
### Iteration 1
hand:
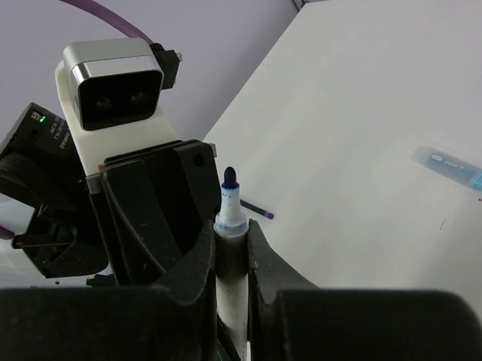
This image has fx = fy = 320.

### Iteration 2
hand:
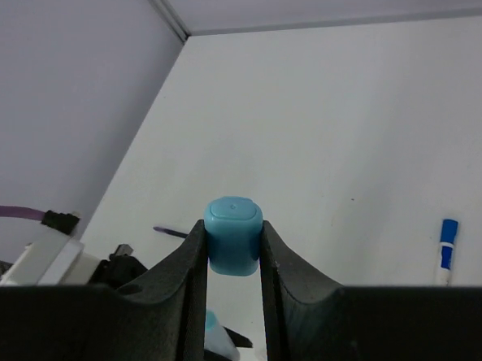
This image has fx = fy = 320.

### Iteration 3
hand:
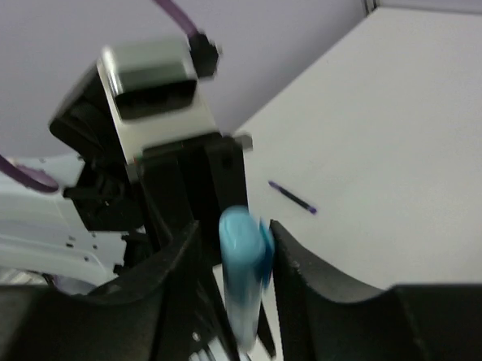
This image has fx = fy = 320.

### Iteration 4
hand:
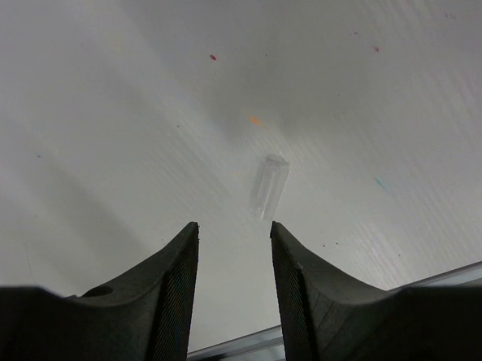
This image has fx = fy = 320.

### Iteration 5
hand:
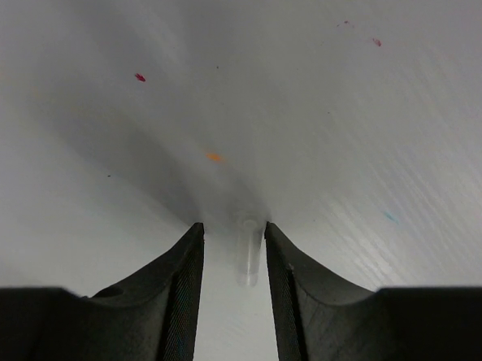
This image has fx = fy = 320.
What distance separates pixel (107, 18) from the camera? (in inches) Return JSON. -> {"value_in": 4.0}
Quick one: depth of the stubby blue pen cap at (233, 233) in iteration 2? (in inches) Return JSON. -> {"value_in": 4.9}
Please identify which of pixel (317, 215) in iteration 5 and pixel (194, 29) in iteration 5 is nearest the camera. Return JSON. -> {"value": "pixel (194, 29) in iteration 5"}
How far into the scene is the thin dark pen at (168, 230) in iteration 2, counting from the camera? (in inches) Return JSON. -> {"value_in": 23.7}
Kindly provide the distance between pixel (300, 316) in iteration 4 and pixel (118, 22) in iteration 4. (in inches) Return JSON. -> {"value_in": 6.6}
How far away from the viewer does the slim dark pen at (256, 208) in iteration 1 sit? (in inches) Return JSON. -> {"value_in": 20.8}
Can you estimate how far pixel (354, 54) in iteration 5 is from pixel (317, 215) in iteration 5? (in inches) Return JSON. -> {"value_in": 2.8}
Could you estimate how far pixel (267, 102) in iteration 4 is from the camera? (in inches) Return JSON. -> {"value_in": 7.0}
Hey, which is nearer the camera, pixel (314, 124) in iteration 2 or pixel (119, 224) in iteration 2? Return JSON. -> {"value": "pixel (314, 124) in iteration 2"}
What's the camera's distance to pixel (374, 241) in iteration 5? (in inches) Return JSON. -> {"value_in": 6.0}
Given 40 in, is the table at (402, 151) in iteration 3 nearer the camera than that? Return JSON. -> {"value": true}
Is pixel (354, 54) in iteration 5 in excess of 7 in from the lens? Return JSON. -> {"value": false}
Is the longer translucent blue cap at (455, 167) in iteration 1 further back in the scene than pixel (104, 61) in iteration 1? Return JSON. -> {"value": true}
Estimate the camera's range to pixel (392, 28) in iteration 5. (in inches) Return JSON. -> {"value_in": 4.0}
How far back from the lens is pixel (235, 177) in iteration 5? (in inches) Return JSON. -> {"value_in": 5.3}
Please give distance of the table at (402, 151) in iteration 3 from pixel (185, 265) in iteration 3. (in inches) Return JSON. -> {"value_in": 19.1}
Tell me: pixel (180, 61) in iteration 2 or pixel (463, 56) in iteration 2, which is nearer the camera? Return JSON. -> {"value": "pixel (463, 56) in iteration 2"}
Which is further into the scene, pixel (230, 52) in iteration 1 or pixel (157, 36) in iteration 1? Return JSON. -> {"value": "pixel (230, 52) in iteration 1"}
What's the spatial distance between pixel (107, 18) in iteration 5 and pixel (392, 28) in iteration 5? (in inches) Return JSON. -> {"value_in": 3.6}
